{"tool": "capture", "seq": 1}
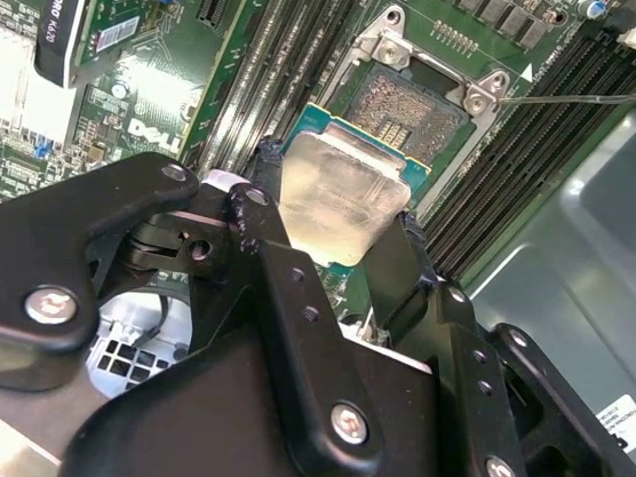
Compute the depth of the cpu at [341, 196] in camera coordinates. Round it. About 15 cm
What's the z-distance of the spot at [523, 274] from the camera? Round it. About 24 cm
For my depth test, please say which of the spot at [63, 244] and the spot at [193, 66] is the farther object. The spot at [193, 66]
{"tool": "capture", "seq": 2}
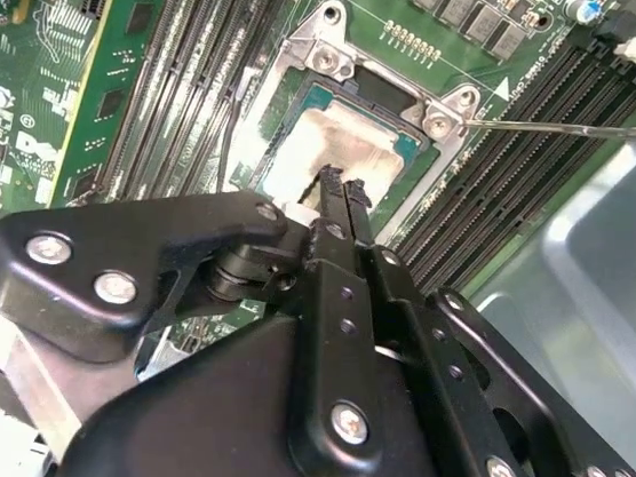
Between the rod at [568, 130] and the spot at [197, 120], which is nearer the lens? The rod at [568, 130]
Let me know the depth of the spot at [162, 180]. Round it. About 18 cm
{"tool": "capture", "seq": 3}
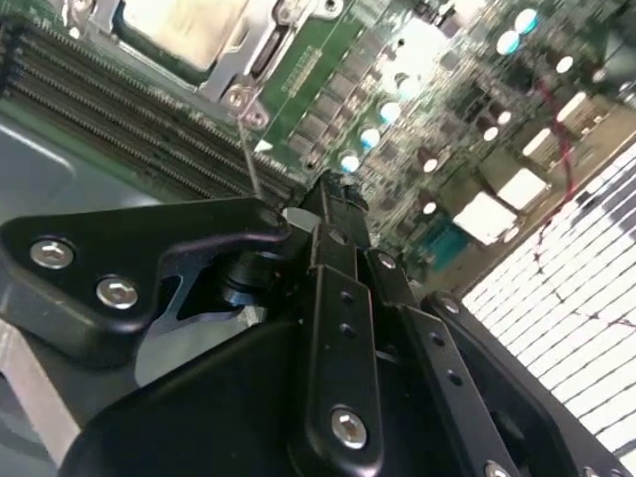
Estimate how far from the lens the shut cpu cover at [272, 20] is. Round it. About 17 cm
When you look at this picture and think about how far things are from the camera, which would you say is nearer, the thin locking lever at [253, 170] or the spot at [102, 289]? The spot at [102, 289]
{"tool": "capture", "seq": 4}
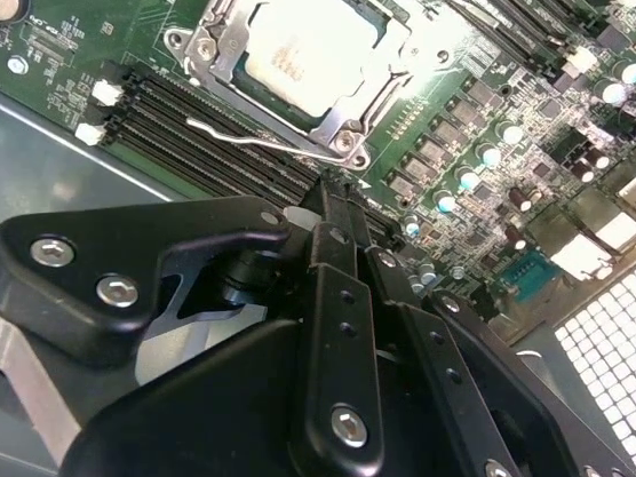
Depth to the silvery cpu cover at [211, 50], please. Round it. About 18 cm
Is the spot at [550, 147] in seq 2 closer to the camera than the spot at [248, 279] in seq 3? No
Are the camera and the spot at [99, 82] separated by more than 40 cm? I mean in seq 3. No
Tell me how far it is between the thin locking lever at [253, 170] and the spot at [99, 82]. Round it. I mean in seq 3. About 8 cm
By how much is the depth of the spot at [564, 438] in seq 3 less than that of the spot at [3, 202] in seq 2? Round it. 10 cm
